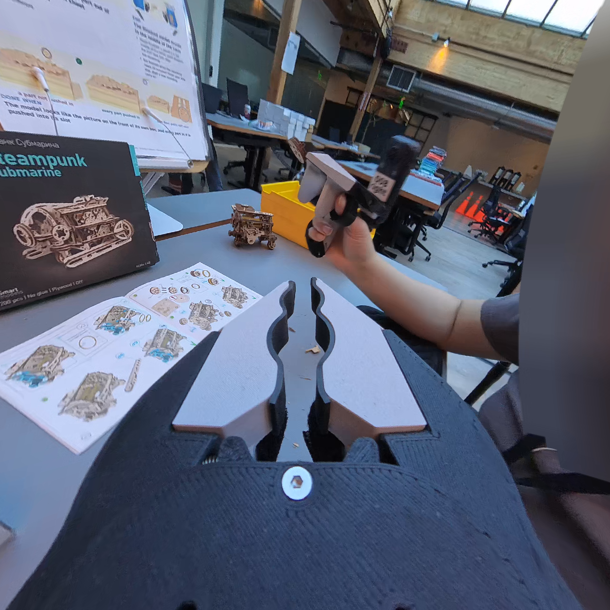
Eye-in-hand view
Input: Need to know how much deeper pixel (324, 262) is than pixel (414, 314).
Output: 20.3 cm
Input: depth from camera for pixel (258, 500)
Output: 4.8 cm
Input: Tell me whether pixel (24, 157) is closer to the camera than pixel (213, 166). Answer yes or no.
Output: Yes
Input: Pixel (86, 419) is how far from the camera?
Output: 23.5 cm
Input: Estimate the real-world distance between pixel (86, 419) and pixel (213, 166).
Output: 297.8 cm
